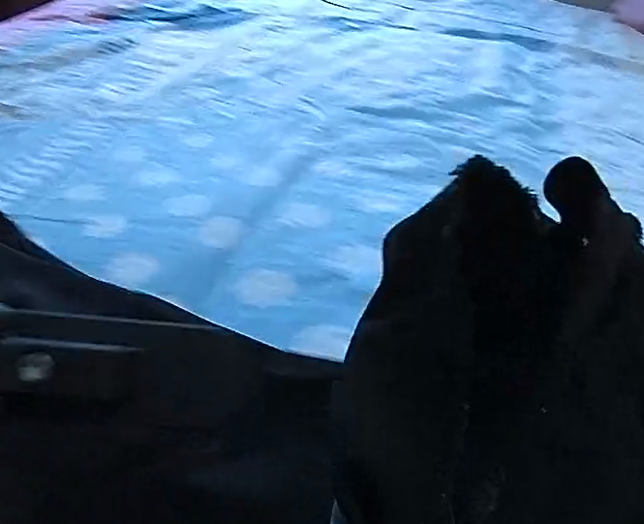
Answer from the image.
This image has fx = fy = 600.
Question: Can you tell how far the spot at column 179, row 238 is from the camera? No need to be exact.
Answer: 0.36 meters

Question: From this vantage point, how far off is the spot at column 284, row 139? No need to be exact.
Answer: 0.49 meters

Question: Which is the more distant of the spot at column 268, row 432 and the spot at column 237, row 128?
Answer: the spot at column 237, row 128

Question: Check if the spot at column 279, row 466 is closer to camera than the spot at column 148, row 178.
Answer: yes

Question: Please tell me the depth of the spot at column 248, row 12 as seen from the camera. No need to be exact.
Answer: 0.94 meters

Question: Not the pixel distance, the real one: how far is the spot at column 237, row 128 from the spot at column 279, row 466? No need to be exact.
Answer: 0.36 meters

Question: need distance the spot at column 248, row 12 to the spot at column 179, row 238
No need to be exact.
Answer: 0.71 meters

